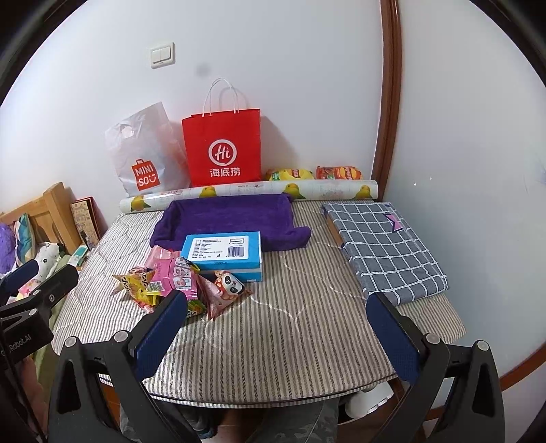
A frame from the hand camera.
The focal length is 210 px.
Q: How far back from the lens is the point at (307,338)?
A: Depth: 0.302 m.
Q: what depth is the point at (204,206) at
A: 0.586 m from the camera.
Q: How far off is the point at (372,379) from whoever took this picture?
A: It's roughly 0.236 m from the lens.
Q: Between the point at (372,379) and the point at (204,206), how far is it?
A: approx 0.581 m
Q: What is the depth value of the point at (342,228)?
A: Close to 0.471 m.
